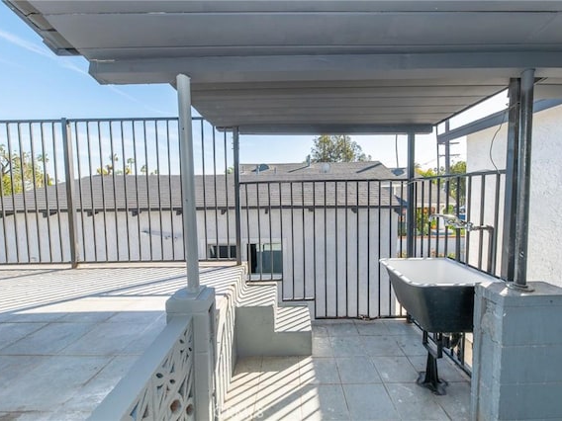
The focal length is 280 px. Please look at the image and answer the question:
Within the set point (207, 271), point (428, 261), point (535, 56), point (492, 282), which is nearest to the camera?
point (535, 56)

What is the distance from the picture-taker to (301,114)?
2463 millimetres

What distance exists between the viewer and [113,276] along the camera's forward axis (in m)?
2.84

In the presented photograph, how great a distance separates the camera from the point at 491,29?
1.15 m

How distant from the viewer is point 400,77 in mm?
1429

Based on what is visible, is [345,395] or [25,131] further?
[25,131]

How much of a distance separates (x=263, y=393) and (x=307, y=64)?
2.11 m

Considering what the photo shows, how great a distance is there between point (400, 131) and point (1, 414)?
10.7 ft

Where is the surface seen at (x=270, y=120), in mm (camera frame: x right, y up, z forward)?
(-94, 851, 2645)

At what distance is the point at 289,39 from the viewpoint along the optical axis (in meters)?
1.22

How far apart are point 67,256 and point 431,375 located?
23.8 feet

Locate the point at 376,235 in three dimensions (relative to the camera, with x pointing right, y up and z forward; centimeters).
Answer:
(206, -54, 599)

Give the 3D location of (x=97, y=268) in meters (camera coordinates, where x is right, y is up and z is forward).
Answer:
(-2.01, -0.64, 3.14)

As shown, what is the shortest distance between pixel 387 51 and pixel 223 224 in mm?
5581

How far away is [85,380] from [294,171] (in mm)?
8317

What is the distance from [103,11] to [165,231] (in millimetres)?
5861

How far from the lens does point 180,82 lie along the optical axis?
1433 mm

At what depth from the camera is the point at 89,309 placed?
2.04 meters

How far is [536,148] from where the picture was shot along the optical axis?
2797 millimetres

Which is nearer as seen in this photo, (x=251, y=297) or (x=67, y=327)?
(x=67, y=327)

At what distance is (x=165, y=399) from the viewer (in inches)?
44.4

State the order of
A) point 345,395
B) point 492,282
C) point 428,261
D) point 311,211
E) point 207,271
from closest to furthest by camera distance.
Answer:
point 492,282, point 345,395, point 428,261, point 207,271, point 311,211

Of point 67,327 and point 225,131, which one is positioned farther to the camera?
point 225,131
